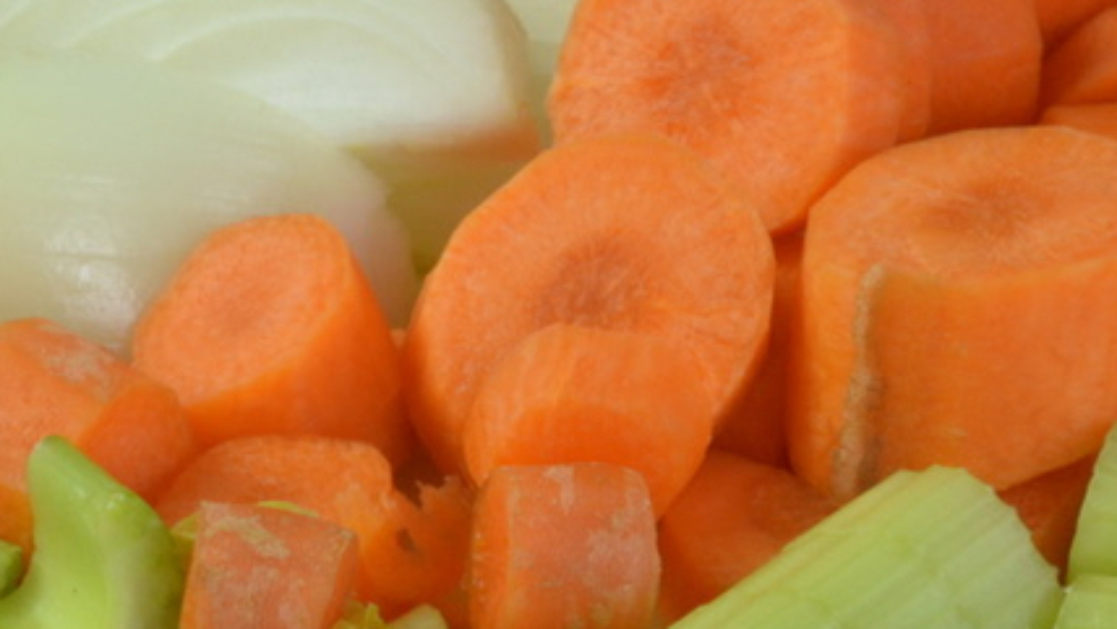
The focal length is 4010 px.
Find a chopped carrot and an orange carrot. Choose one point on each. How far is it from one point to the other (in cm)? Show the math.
Chopped carrot: at (979, 306), depth ≈ 33.0 cm
Orange carrot: at (591, 270), depth ≈ 33.7 cm
Offset across the image ≈ 3.2 cm
Depth offset = 33.7 - 33.0 = 0.7 cm
Straight-line distance = sqrt(offset across the image^2 + depth offset^2) = sqrt(3.2^2 + 0.7^2) = 3.3 cm
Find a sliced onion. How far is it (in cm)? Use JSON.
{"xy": [24, 189], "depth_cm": 34.5}
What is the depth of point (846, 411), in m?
0.338
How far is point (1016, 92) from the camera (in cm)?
38.3
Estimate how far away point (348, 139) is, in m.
0.369
